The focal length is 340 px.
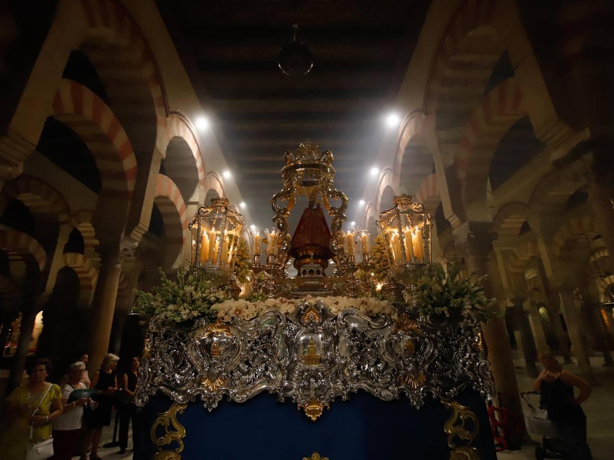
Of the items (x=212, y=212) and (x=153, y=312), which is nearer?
(x=153, y=312)

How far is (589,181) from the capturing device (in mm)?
2948

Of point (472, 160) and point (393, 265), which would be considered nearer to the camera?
point (393, 265)

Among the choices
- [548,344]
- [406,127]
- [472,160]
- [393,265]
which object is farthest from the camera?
[548,344]

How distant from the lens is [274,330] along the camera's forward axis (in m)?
2.39

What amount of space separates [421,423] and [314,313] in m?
0.97

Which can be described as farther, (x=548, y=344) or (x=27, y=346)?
(x=548, y=344)

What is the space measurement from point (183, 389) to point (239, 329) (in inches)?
20.3

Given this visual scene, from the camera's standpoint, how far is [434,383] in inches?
86.4

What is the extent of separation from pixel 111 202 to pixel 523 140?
795cm

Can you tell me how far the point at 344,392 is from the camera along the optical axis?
2.21m

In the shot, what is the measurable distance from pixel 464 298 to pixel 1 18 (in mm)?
4759

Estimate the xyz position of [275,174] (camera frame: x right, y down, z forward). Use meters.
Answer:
(-0.89, -1.56, 9.51)

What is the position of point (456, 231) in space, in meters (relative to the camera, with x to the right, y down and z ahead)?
(2.18, 0.03, 4.95)

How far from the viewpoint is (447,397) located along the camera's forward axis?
7.11 ft

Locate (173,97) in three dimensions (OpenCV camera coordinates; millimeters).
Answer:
(-2185, -2158, 5527)

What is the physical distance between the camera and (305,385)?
2.23 m

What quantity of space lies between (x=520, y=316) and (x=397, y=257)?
29.6 feet

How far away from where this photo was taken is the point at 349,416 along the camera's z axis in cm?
221

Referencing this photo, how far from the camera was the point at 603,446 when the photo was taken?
362 centimetres

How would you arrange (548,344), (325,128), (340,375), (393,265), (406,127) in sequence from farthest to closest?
(548,344) > (325,128) > (406,127) > (393,265) > (340,375)

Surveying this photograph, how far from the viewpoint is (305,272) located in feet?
10.8

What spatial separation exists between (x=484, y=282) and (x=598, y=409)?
3117mm
